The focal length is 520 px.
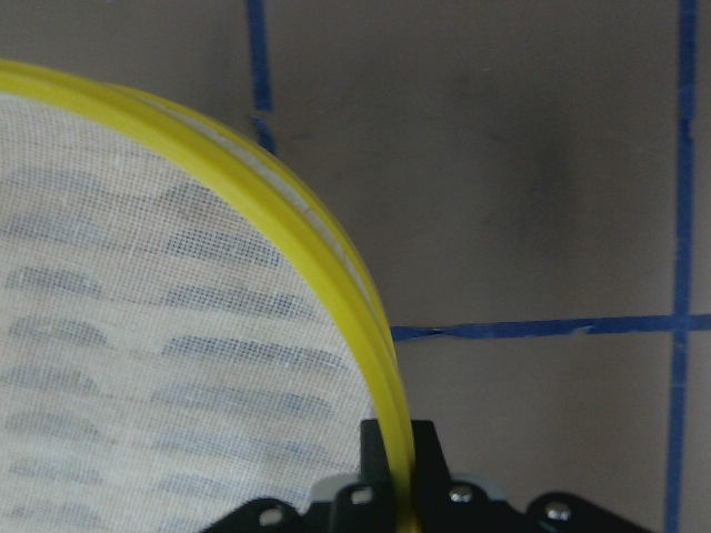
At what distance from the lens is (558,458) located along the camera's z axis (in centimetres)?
32.3

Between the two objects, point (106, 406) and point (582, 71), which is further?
point (582, 71)

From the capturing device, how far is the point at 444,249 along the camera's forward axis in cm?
30.3

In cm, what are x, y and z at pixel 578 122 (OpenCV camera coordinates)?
(12.4, -8.1, 29.2)

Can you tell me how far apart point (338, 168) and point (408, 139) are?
0.04 m

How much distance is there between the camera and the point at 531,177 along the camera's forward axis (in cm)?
29.6

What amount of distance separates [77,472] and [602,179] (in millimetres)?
289

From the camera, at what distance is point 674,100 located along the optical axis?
0.29 metres

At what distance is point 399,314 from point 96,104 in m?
0.22

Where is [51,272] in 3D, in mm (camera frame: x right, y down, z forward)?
(-91, 2, 154)

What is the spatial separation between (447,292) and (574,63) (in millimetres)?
147

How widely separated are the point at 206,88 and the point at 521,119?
180 mm

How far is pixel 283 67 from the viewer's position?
0.955 ft

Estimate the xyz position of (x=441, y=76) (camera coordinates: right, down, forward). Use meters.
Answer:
(0.047, -0.107, 0.290)

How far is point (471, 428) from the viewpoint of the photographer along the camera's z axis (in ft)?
1.05

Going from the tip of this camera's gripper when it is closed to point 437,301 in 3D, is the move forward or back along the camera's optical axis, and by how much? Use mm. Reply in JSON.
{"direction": "forward", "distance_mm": 148}

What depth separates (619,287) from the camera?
305 mm

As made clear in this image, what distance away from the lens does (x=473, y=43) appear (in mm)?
287

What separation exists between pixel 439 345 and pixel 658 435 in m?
0.15

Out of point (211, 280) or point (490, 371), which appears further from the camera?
point (490, 371)

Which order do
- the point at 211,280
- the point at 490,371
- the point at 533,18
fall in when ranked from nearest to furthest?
the point at 211,280 < the point at 533,18 < the point at 490,371

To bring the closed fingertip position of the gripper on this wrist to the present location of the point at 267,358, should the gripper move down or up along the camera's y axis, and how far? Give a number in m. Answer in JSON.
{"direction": "up", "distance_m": 0.030}

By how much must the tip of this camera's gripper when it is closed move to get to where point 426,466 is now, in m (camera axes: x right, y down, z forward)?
(0.005, -0.007, -0.031)

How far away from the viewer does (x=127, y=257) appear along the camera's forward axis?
0.495ft

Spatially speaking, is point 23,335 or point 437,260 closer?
point 23,335

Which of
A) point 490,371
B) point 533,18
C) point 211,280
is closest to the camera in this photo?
point 211,280

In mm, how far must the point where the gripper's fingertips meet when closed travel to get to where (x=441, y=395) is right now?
163
